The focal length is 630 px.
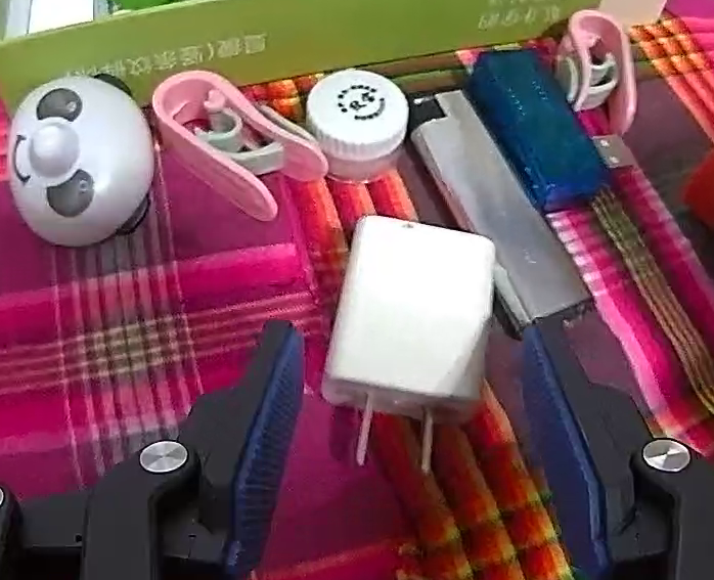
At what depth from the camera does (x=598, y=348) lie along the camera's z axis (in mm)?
149

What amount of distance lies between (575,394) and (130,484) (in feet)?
0.220

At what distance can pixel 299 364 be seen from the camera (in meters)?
0.117

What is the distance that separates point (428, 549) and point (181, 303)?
7.9 cm

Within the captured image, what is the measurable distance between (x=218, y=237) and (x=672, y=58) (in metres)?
0.178

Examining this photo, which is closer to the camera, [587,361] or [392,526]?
[392,526]

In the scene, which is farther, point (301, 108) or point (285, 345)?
point (301, 108)

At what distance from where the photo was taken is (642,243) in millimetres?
166

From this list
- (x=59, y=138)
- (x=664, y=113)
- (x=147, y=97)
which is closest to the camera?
(x=59, y=138)

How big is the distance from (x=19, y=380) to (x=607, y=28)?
206 mm

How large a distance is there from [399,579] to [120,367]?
0.251ft

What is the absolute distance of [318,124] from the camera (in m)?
0.154

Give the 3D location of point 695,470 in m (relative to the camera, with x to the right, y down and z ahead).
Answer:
(0.045, 0.026, 0.075)

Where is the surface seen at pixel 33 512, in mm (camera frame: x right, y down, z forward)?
(-45, 33, 76)

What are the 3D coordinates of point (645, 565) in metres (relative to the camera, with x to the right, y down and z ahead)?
(0.035, 0.036, 0.068)

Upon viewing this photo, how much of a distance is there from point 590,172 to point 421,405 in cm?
8.1

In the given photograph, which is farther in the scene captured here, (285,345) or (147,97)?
(147,97)

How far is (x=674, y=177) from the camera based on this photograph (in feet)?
0.585

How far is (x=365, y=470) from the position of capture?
0.435ft

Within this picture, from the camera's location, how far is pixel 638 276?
16.0cm

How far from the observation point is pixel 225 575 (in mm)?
72

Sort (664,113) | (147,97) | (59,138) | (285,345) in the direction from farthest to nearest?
(664,113) → (147,97) → (59,138) → (285,345)

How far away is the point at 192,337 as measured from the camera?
0.144 meters
